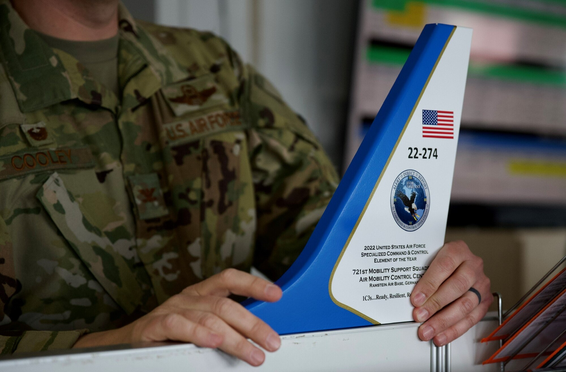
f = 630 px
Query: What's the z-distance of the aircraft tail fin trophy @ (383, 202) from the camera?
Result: 68.3 centimetres
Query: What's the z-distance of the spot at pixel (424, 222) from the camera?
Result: 70.9 centimetres
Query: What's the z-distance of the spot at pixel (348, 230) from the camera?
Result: 67.1 centimetres
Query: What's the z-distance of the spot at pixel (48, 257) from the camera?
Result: 92.8 centimetres
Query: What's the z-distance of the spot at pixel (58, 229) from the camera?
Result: 93.6 centimetres
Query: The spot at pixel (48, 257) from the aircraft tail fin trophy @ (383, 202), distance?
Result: 52.2 centimetres
